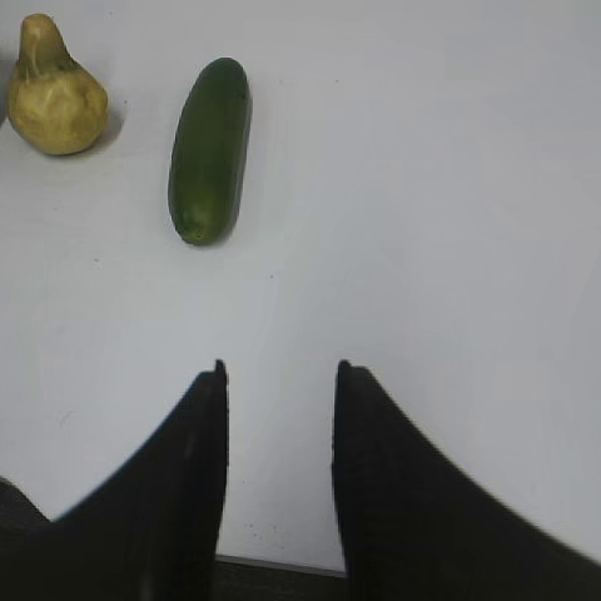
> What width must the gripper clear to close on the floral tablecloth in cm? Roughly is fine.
Not visible.
